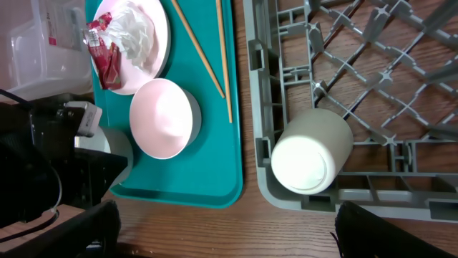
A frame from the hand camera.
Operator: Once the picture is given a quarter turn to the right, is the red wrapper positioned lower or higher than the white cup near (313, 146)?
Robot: higher
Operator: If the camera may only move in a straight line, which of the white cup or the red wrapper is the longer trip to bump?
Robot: the red wrapper
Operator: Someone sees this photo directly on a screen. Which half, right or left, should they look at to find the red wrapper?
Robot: left
